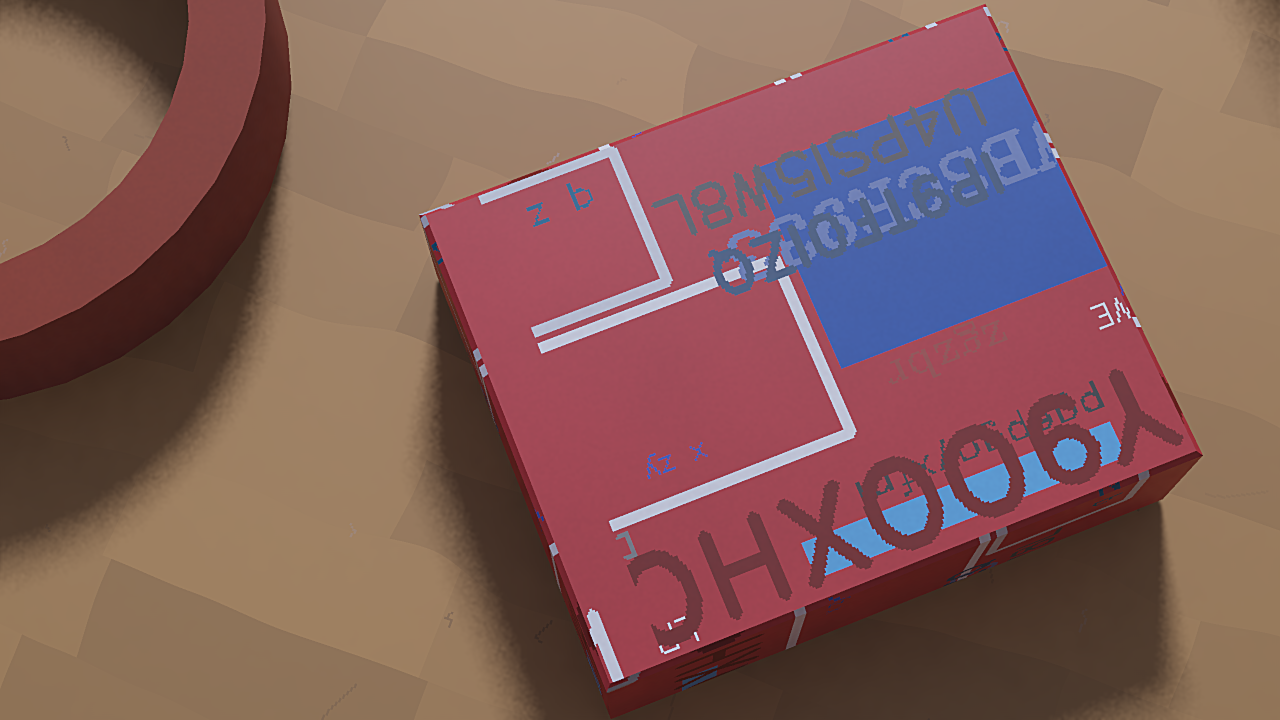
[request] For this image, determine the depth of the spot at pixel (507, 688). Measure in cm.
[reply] ~32.4 cm
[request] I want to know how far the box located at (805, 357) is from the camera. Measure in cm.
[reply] ~30.9 cm
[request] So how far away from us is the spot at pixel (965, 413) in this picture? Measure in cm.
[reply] ~30.7 cm
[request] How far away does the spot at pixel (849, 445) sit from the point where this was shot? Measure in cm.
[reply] ~30.6 cm
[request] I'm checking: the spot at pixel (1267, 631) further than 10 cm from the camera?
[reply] yes
